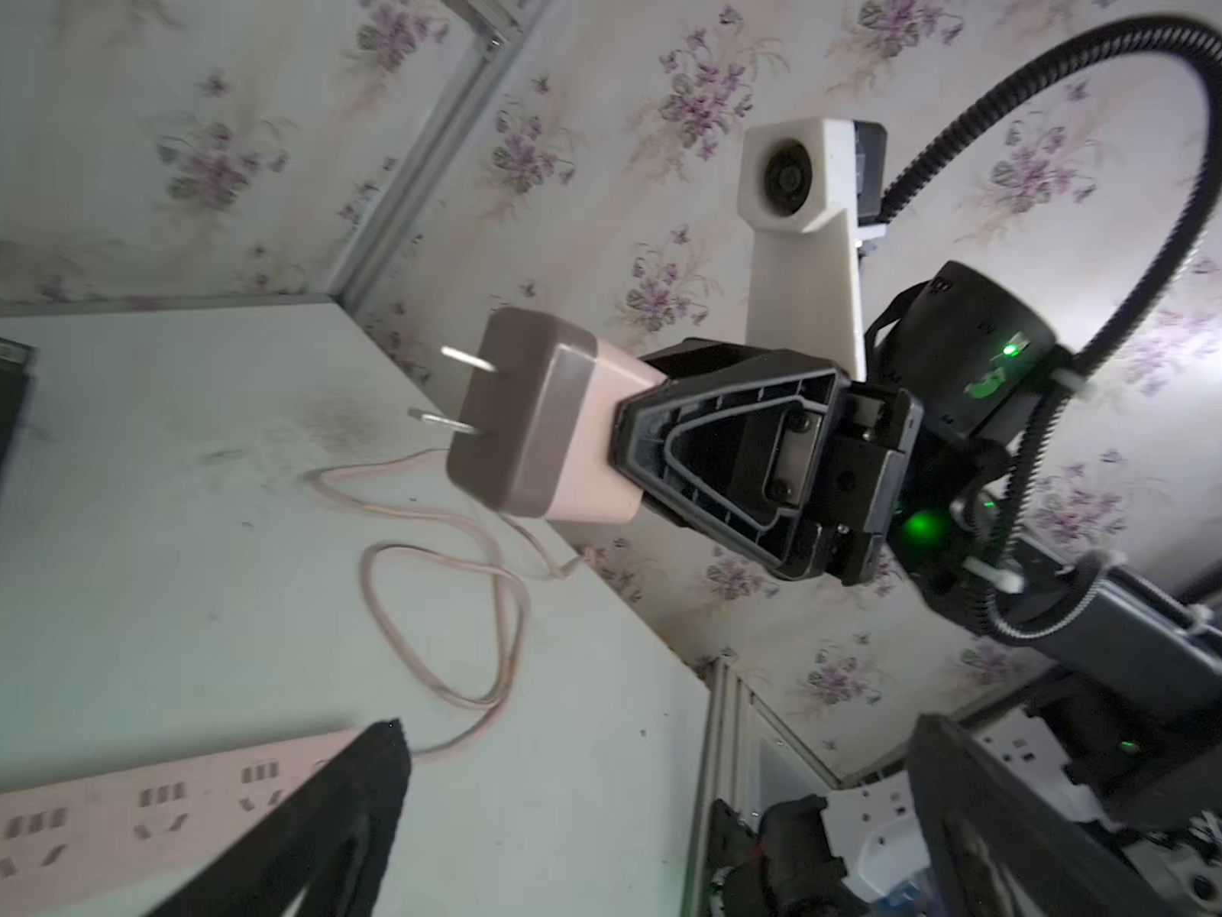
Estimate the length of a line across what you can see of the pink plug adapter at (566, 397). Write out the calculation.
True span ≈ 4.1 cm
Edge pixels: (532, 517), (586, 330)
Span in pixels = √((586 − 532)² + (517 − 330)²) = 195 px
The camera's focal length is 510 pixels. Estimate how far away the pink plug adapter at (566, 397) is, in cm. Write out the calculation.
Distance = focal length × true span / span in pixels = 510 × 4.1 / 195 = 10.7 cm
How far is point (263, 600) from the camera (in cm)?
38.1
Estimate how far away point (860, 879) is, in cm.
41.2
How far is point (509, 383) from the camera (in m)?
0.114
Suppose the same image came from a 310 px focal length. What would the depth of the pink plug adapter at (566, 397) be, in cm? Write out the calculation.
Distance = focal length × true span / span in pixels = 310 × 4.1 / 195 = 6.5 cm
